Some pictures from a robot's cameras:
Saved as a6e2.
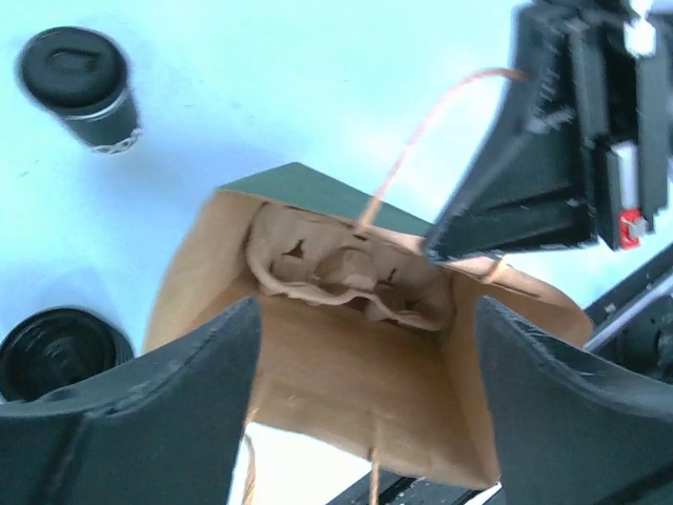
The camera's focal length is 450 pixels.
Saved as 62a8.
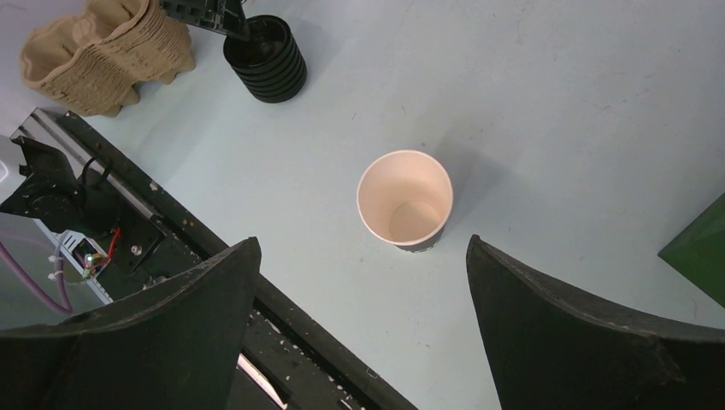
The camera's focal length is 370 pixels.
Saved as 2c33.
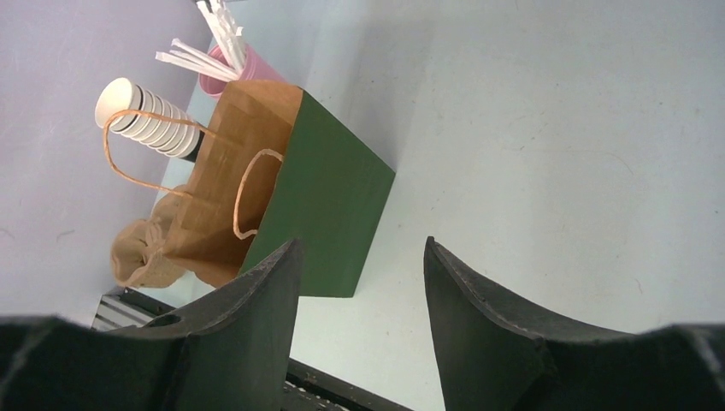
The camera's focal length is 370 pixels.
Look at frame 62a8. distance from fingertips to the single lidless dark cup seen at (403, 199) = 10.9 inches
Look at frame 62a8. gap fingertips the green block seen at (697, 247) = 12.9 inches
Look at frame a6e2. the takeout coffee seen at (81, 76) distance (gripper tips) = 15.7 inches
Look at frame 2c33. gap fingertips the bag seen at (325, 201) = 11.6 inches
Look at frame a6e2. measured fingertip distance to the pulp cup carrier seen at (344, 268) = 11.2 inches
